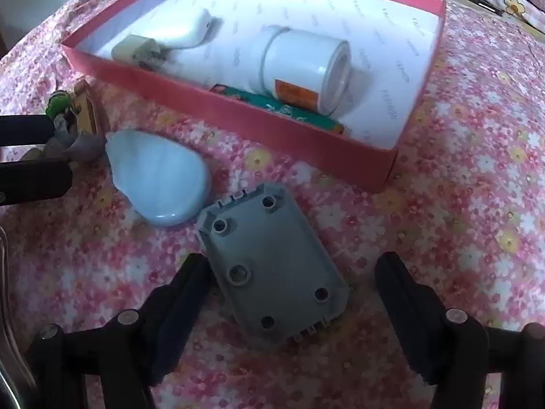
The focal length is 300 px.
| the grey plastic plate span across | 4.5 cm |
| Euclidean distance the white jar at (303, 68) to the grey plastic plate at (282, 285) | 9.4 cm |
